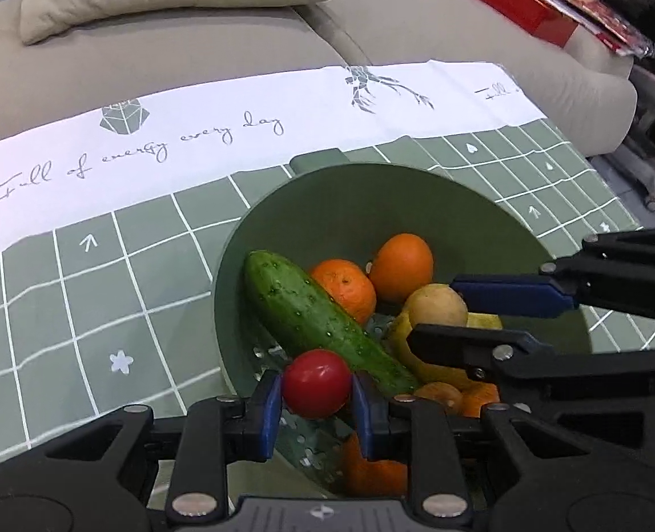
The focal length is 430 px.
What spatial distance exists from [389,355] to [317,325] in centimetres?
4.3

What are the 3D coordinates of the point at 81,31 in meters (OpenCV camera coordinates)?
(-0.315, -0.307, 0.422)

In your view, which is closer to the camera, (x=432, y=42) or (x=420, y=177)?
(x=420, y=177)

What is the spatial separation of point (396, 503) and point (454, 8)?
3.000 ft

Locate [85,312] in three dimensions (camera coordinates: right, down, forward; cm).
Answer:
(-14.9, 2.8, 23.0)

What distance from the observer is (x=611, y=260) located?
6.00 inches

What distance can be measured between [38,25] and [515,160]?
0.607 m

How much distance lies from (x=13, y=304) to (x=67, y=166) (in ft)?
0.445

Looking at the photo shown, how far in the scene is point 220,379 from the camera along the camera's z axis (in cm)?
22.7

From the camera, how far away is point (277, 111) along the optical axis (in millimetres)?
393

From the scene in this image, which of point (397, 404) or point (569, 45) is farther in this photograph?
point (569, 45)

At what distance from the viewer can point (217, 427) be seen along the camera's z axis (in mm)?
88

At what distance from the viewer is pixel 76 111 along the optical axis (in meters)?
0.351

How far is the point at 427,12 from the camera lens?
26.45 inches

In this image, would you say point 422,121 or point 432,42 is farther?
point 432,42

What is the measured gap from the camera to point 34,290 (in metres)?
0.231

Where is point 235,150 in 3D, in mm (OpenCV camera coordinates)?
(-78, -98, 347)

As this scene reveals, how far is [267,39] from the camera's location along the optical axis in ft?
1.620

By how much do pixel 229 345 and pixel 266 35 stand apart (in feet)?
1.553

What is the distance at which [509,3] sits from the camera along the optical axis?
2.605 feet

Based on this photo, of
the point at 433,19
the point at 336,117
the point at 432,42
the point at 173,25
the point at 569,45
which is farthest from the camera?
the point at 569,45

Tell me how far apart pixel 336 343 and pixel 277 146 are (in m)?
0.221

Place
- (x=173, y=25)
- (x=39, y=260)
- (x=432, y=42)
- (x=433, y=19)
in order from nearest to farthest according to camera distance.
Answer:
(x=39, y=260) → (x=173, y=25) → (x=432, y=42) → (x=433, y=19)
